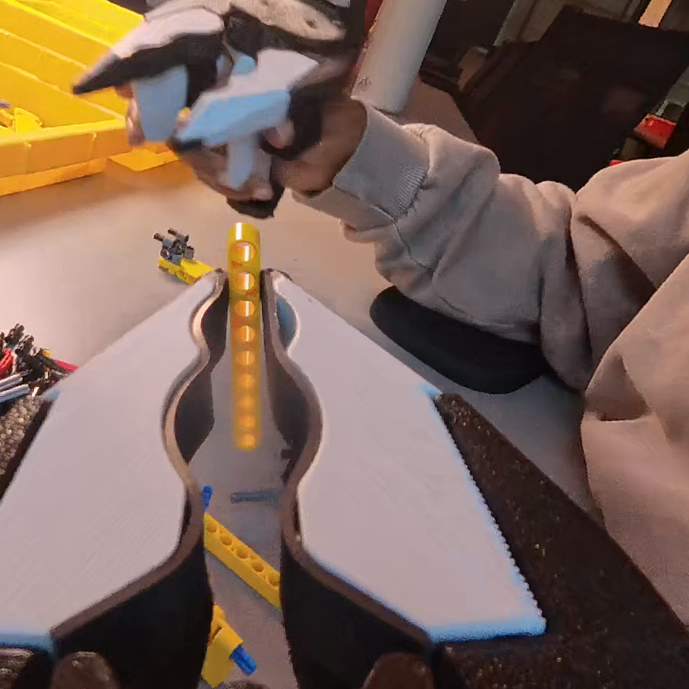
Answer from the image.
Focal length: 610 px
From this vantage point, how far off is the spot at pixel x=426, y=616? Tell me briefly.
The spot at pixel x=426, y=616 sits about 6.7 cm away.
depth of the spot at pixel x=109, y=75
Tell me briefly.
Close to 26.3 cm.
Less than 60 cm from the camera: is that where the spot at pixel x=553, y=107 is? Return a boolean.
false
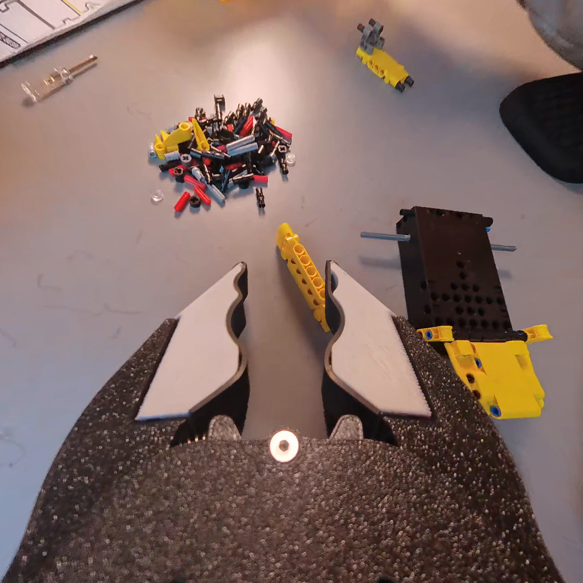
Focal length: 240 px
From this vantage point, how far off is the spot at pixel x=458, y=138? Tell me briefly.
The spot at pixel x=458, y=138 sits about 24.5 cm away.
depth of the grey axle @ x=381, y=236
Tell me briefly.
Close to 17.7 cm.
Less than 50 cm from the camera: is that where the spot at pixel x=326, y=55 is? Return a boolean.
true
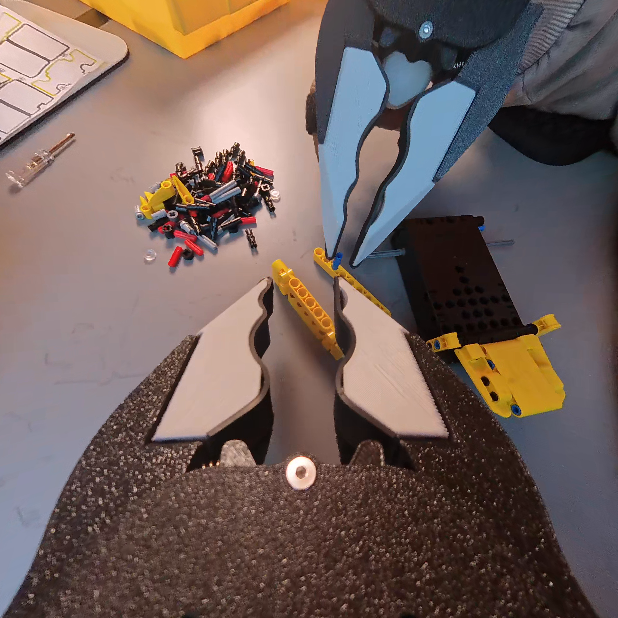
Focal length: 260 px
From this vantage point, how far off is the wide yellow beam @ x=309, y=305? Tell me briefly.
The wide yellow beam @ x=309, y=305 sits about 16.4 cm away.
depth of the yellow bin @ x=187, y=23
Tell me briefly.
Close to 23.8 cm.
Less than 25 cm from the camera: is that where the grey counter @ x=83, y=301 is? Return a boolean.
true
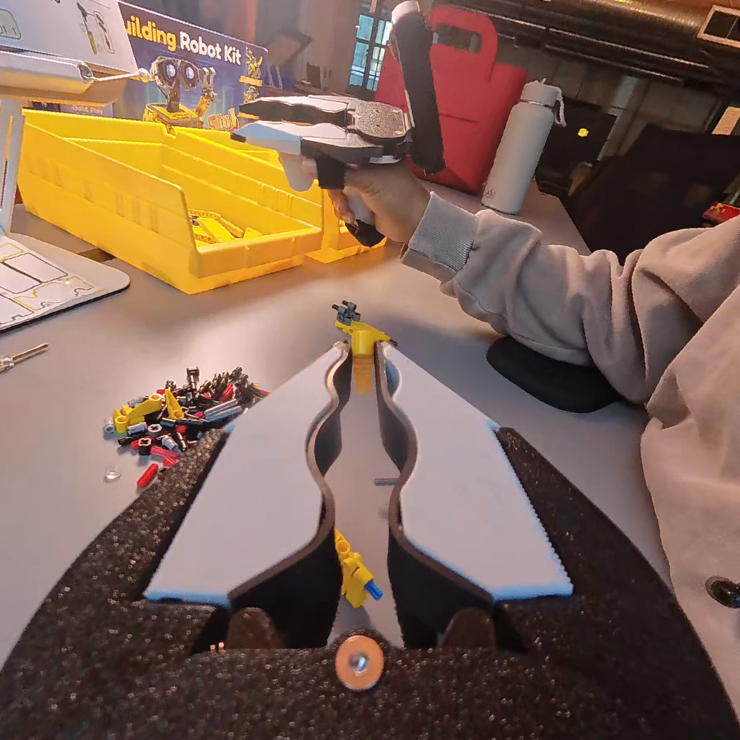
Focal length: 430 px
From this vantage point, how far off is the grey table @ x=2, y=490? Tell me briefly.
The grey table @ x=2, y=490 sits about 21.1 cm away.
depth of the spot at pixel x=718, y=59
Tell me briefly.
Close to 506.6 cm.
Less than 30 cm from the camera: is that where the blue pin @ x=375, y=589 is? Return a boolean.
true
